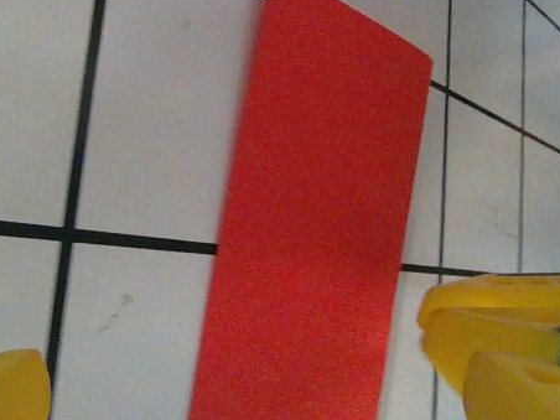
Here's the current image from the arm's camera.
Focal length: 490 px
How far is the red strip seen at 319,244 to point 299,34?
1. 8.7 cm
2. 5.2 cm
1
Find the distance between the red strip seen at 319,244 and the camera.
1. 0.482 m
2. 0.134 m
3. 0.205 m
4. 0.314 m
3
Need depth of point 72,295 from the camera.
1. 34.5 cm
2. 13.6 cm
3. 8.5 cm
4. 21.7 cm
2
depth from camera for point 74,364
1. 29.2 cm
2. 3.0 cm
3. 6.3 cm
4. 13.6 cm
4
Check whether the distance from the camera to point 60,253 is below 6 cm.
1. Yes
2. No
2
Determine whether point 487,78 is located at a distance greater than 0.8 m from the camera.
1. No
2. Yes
1
